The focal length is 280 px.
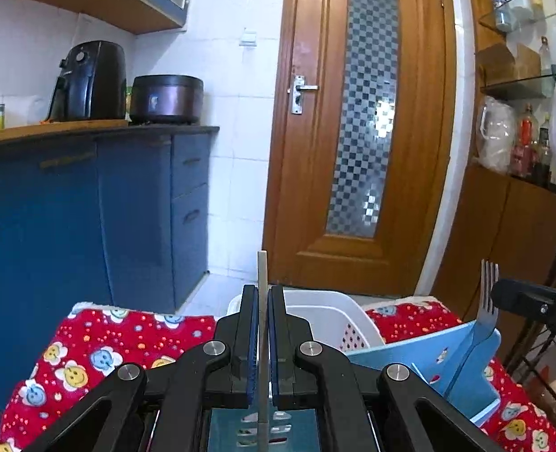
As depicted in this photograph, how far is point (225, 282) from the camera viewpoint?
4.782ft

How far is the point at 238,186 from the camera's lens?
1.33 m

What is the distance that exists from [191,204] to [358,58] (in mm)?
1005

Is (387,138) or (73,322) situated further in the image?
(387,138)

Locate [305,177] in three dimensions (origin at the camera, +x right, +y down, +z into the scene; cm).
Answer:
(12.6, -21.9, 125.7)

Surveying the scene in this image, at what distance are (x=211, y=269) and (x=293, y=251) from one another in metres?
0.48

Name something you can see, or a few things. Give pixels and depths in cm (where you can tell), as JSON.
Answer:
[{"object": "fork", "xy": [488, 300]}, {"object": "light-blue utensil holder", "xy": [428, 345], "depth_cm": 14.5}, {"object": "wooden door", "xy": [361, 116], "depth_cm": 114.9}, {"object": "thin wooden chopstick", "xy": [262, 273]}]

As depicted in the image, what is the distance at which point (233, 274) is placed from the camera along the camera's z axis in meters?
1.50

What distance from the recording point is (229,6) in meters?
1.03

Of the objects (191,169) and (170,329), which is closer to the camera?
(170,329)

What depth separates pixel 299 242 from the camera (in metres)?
1.36

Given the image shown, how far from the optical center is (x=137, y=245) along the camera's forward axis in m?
0.77

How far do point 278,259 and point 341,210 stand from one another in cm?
40.2

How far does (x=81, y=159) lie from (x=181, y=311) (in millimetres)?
886

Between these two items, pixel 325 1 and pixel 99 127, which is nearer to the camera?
pixel 99 127

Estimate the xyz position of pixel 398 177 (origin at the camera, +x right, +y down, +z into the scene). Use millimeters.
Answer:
(571, -226, 1215)

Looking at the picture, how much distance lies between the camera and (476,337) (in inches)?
6.09

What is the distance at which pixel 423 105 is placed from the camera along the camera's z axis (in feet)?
3.56
